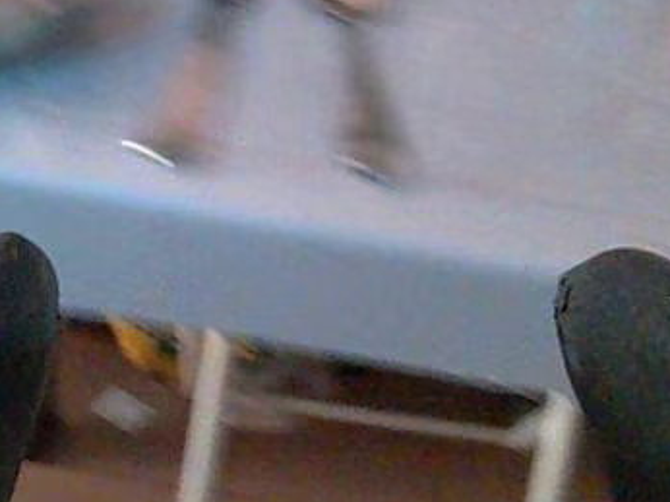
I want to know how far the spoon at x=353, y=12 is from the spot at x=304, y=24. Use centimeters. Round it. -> roughly 3 cm
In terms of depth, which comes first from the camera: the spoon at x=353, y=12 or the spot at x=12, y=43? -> The spot at x=12, y=43 is nearer.
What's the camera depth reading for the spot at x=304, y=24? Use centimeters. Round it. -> About 30 cm.
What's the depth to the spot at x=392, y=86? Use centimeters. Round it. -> It's roughly 26 cm from the lens.
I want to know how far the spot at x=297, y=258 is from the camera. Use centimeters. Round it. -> Depth: 19 cm.
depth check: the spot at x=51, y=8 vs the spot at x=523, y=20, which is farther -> Looks like the spot at x=523, y=20.
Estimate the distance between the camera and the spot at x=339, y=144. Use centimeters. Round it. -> Around 22 cm.
